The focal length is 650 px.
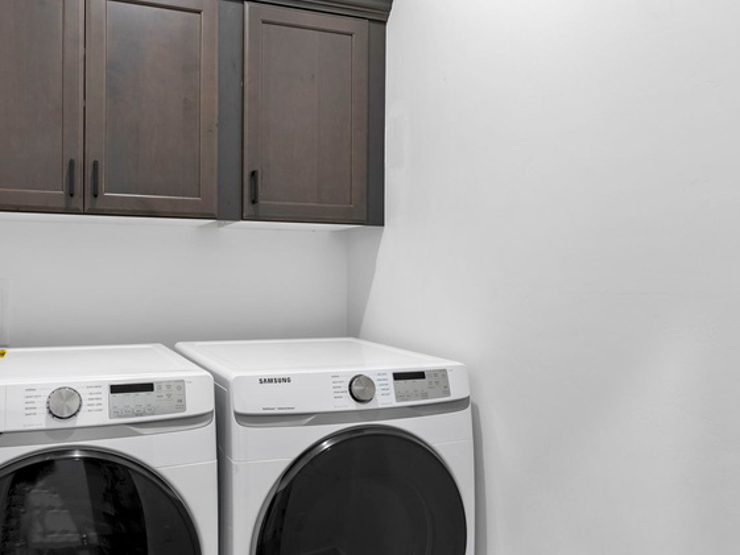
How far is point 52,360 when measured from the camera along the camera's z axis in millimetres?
1650

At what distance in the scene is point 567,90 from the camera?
1530 millimetres

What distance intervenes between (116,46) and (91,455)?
1175 mm

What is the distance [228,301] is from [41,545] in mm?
1142

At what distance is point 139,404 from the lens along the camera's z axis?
1386 mm

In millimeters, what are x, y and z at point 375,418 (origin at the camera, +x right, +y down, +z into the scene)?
(6, 349, 1622)

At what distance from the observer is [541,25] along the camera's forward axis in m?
1.60

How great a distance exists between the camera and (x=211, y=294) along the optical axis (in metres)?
2.27

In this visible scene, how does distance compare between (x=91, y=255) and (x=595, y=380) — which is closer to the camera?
(x=595, y=380)

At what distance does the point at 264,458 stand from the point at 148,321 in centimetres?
89

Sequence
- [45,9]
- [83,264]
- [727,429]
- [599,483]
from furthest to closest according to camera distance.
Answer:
1. [83,264]
2. [45,9]
3. [599,483]
4. [727,429]

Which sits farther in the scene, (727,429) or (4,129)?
(4,129)

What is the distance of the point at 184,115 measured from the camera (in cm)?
191

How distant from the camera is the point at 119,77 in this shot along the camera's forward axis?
5.97 ft

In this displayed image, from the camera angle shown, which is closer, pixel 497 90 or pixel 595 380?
pixel 595 380

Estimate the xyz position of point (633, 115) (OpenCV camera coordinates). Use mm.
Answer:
(509, -320, 1377)

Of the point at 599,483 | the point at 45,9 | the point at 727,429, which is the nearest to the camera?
the point at 727,429

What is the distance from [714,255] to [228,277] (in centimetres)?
154

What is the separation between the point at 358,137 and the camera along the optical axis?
7.25 ft

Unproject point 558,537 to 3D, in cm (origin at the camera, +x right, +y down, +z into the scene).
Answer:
(41, 59, 154)

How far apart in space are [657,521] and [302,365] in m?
0.83

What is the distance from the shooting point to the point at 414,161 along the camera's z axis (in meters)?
2.10

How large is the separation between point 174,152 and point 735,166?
1401 millimetres
